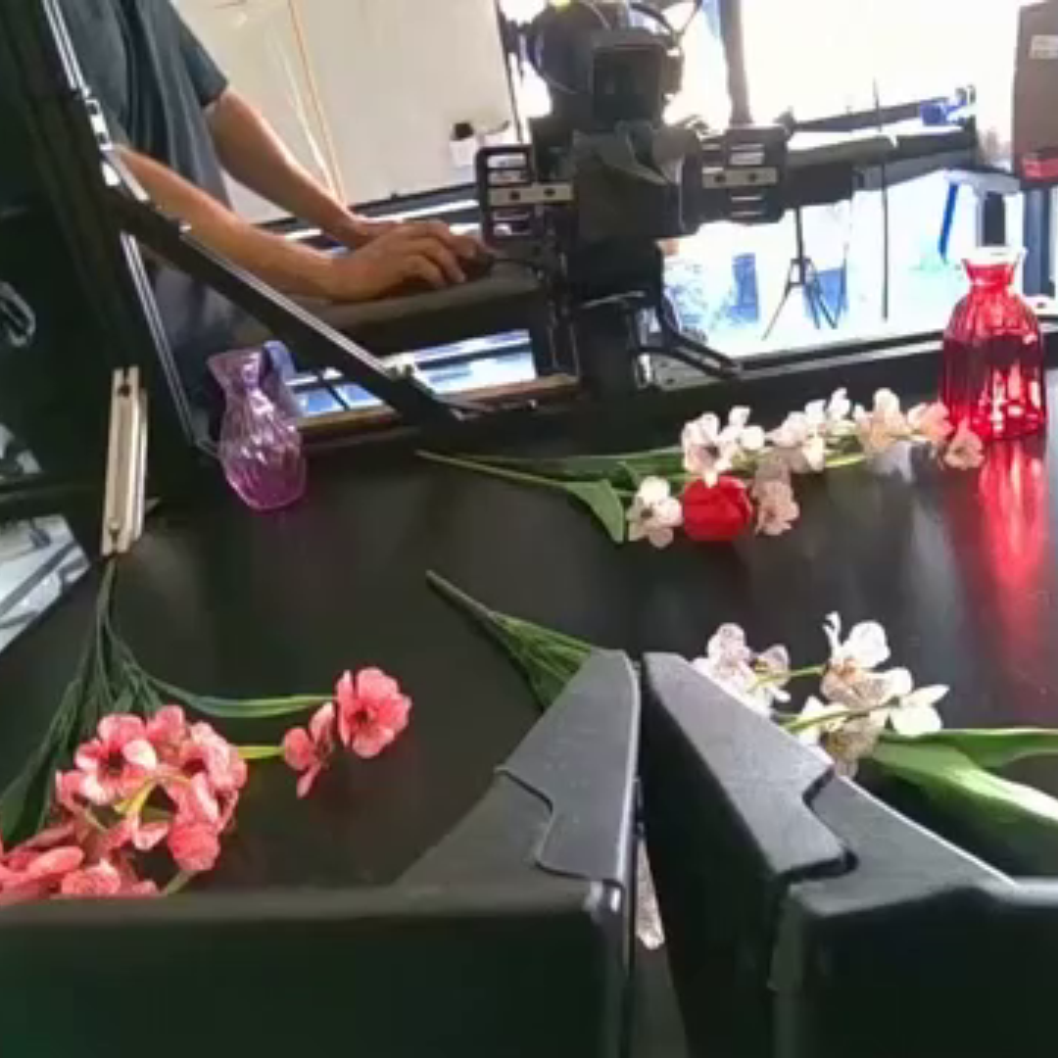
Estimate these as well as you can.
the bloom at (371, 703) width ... 0.031 m
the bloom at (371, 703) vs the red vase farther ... the red vase
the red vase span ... 0.116 m
